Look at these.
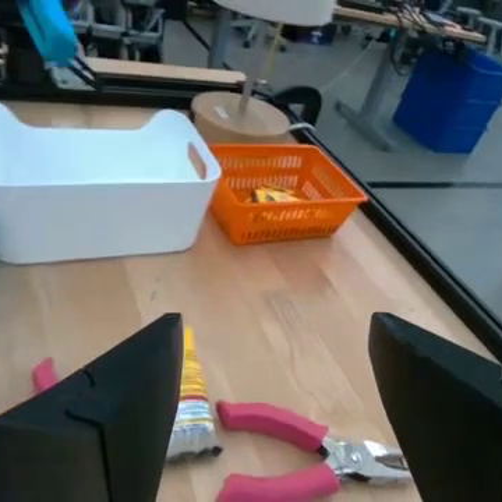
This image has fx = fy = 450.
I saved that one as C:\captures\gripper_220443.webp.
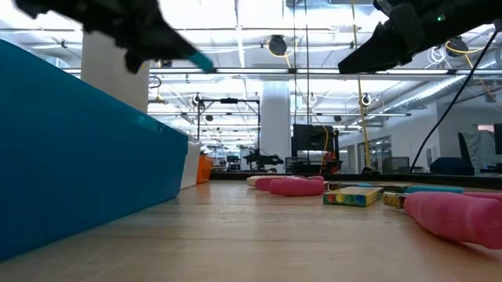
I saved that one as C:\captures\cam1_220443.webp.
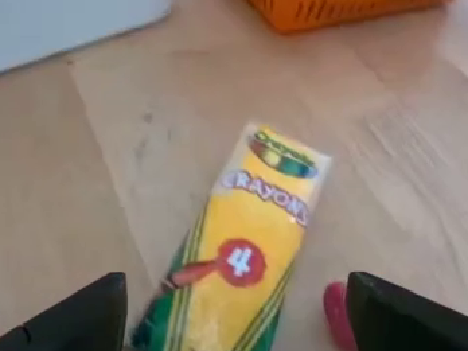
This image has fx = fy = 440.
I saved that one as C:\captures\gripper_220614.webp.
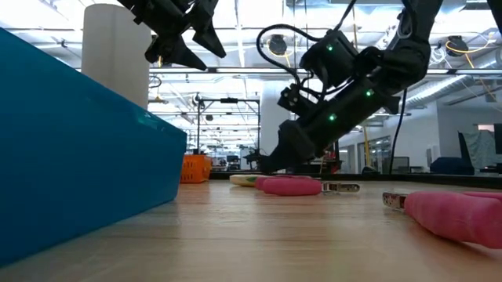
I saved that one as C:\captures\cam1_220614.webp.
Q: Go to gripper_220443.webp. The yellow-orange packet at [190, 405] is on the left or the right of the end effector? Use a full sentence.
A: In the photo, the yellow-orange packet at [190, 405] is found to the left of the gripper.
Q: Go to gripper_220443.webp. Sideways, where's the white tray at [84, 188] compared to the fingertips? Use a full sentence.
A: The lateral offset of the white tray at [84, 188] from the gripper fingertips is 12.1 centimeters left.
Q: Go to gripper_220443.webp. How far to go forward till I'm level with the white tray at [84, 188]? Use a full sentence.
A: Measured along the approach axis, the fingertips are short of the white tray at [84, 188] by 23.3 centimeters.
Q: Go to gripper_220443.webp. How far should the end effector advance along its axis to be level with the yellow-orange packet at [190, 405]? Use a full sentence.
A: For the fingertips to be even with the yellow-orange packet at [190, 405], the arm must advance 13.6 centimeters.
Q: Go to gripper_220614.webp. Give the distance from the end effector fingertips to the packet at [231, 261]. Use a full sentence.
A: The packet at [231, 261] sits 1.9 centimeters from the gripper's fingertips.
